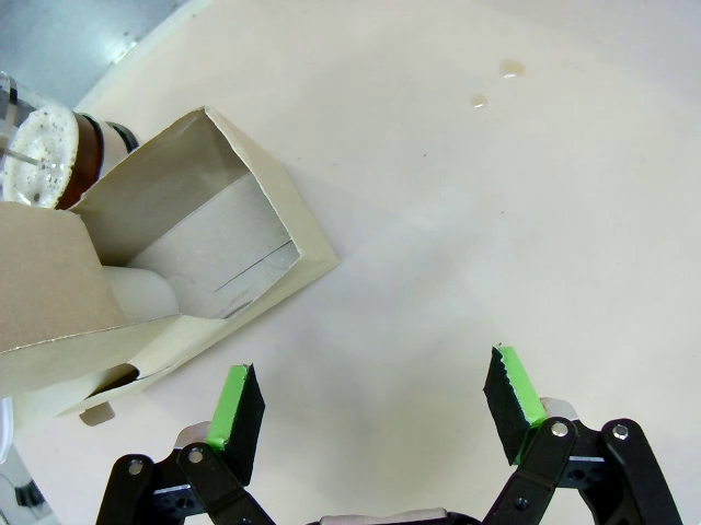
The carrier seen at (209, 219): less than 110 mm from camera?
No.
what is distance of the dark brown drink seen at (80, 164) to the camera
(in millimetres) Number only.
173
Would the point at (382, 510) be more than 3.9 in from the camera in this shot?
Yes.
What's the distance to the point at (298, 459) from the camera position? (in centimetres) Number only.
23.9
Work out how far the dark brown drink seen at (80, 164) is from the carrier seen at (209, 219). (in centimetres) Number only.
9.9
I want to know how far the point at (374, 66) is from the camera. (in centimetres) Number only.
24.6
